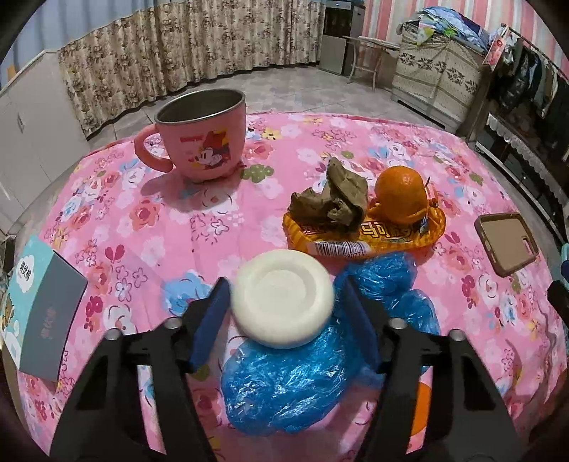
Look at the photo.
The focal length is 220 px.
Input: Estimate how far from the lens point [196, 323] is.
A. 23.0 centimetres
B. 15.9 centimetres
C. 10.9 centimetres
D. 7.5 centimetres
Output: D.
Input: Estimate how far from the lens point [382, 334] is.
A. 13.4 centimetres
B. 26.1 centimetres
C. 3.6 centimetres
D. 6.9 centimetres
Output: D.
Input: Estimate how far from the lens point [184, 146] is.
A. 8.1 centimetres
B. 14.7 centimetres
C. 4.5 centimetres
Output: B.
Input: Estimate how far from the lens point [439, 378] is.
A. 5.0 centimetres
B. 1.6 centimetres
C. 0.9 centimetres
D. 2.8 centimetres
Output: A.
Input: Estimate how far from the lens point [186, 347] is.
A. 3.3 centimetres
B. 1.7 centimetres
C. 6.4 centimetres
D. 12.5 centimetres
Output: C.
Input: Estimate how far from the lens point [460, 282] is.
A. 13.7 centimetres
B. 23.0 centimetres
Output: A.
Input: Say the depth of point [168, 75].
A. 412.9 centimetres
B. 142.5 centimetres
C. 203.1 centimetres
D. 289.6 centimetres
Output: B.
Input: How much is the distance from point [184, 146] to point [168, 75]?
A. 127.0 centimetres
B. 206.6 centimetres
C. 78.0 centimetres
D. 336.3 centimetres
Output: B.
